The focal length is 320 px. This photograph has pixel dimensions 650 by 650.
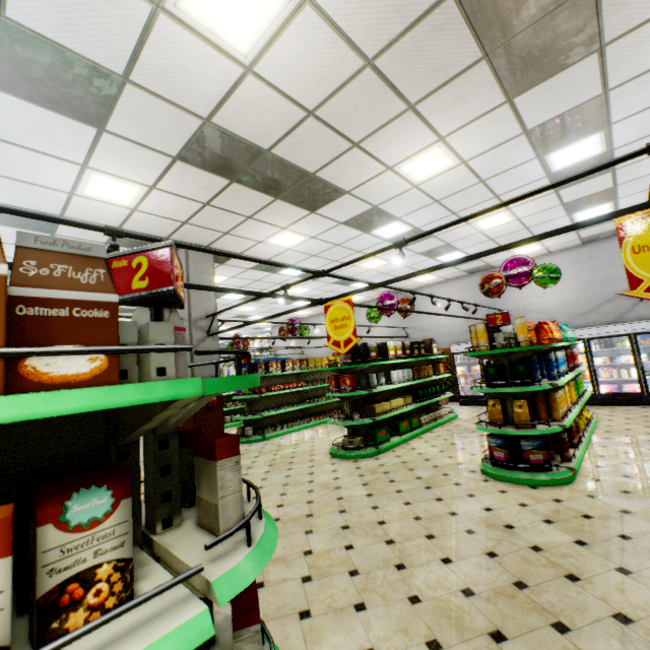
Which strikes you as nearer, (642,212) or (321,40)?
(642,212)

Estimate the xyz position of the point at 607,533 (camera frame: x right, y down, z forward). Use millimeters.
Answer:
(2818, 2080, 3238)

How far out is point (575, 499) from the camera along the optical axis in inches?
158

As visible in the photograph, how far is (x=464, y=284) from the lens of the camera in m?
13.1

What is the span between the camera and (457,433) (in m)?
8.02

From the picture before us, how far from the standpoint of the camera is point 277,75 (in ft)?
11.2

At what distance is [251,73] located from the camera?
3.37 meters

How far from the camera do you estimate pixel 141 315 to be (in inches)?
67.0

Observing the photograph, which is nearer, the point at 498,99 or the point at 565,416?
the point at 498,99

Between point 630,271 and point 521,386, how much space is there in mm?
2649

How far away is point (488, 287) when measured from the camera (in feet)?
23.9

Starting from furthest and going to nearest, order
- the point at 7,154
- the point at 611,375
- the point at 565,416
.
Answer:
the point at 611,375, the point at 565,416, the point at 7,154

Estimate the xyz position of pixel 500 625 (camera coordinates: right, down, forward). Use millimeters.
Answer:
(1238, 2121, 2297)

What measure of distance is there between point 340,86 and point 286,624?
513cm

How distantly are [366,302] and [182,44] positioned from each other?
13.9 meters

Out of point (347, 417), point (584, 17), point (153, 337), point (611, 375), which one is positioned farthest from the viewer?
point (611, 375)

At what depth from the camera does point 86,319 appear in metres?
0.96

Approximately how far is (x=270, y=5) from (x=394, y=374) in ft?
22.6

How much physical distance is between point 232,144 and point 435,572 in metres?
5.36

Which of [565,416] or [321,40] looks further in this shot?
[565,416]

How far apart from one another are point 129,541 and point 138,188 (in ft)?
18.2

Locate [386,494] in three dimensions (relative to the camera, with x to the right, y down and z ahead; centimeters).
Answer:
(90, 249, 478)

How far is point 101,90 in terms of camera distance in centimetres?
338
